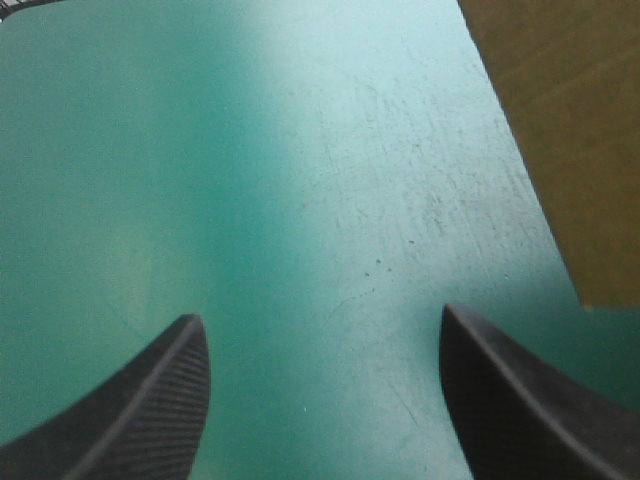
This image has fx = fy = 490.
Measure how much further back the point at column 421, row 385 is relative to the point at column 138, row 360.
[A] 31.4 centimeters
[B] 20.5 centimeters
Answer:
[B] 20.5 centimeters
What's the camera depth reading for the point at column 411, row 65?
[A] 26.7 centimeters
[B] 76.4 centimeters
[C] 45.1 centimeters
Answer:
[C] 45.1 centimeters
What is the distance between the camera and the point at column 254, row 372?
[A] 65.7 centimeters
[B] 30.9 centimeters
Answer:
[B] 30.9 centimeters
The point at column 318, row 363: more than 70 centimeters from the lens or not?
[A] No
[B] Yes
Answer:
[A] No
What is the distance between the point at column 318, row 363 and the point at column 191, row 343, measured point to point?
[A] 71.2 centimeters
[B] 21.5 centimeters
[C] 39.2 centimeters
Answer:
[B] 21.5 centimeters
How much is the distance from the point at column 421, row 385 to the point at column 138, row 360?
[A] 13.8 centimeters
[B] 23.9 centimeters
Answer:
[B] 23.9 centimeters
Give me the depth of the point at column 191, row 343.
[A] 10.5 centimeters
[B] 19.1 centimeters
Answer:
[A] 10.5 centimeters
